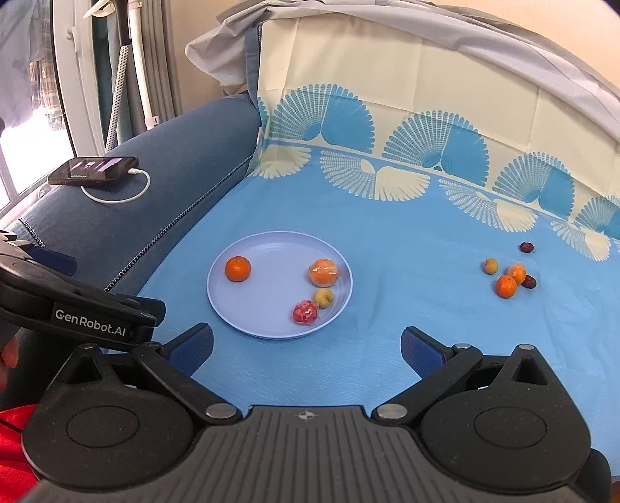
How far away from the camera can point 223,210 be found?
21.08 inches

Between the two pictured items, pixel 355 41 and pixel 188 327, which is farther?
pixel 355 41

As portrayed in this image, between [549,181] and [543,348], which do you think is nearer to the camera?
[543,348]

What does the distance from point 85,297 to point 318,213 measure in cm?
47.9

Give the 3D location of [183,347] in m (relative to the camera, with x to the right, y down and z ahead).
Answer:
(-0.048, 0.034, 0.101)

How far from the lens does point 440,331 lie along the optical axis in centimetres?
35.5

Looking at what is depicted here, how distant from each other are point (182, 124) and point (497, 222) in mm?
713

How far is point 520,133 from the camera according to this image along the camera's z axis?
523 millimetres

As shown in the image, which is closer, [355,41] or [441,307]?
[441,307]

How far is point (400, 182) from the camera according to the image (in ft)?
2.113

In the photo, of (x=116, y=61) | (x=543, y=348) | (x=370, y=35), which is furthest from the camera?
(x=116, y=61)

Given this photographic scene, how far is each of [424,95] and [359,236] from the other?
1.302ft

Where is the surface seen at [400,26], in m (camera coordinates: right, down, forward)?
(0.213, -0.537, 0.477)

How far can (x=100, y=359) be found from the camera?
0.070 metres

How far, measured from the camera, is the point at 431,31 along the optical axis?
460 mm

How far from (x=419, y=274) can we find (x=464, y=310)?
0.305 feet

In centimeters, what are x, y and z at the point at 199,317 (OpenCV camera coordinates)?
(-14.4, 7.7, 36.2)

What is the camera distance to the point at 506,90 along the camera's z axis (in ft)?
1.586

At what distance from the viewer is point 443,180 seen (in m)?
0.646

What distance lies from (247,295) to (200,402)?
0.340 metres

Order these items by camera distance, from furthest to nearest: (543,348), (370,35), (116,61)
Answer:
(116,61)
(370,35)
(543,348)

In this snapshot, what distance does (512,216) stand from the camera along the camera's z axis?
56.0cm

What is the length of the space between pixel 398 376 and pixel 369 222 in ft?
1.006
